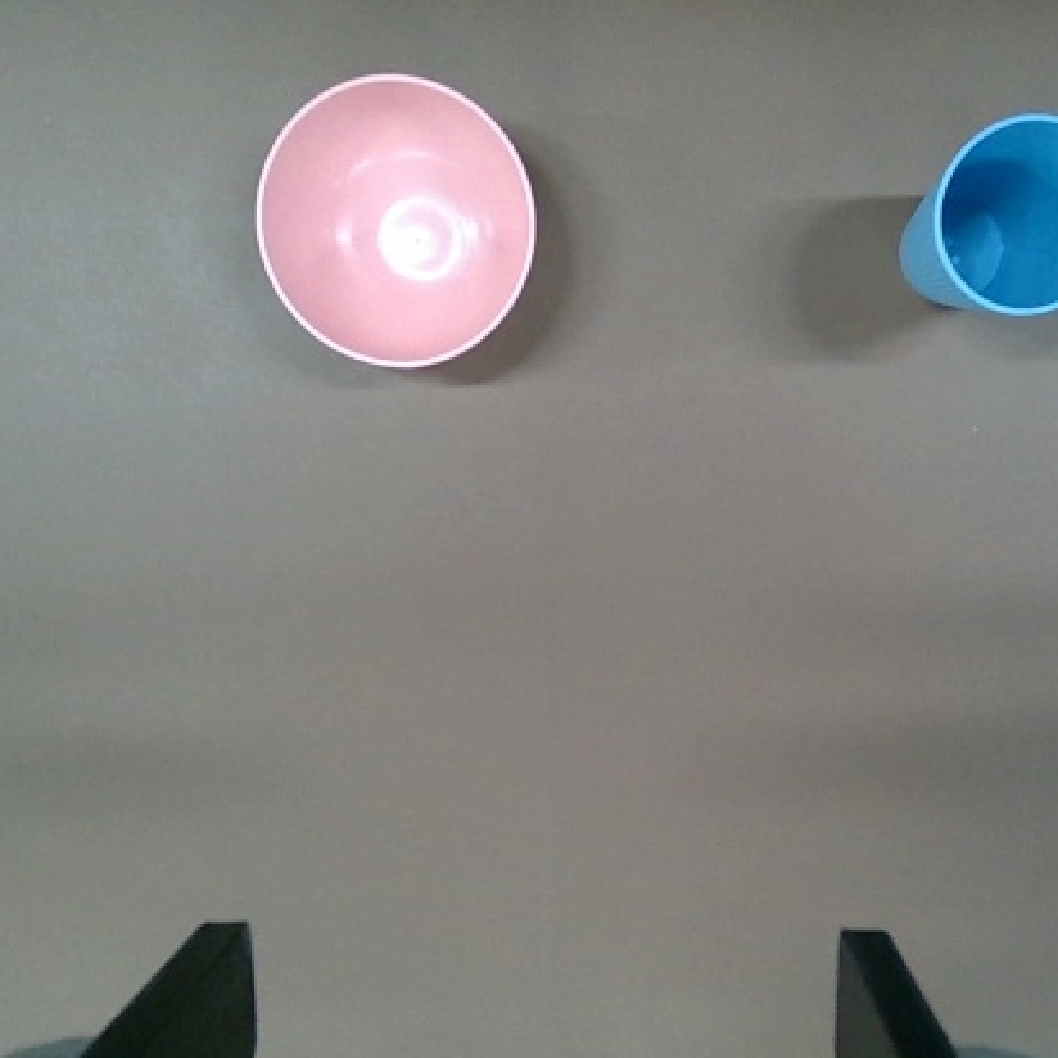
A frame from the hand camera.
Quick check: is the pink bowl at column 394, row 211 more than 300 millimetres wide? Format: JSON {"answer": false}
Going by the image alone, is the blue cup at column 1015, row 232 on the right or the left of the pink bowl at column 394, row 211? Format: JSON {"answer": "right"}
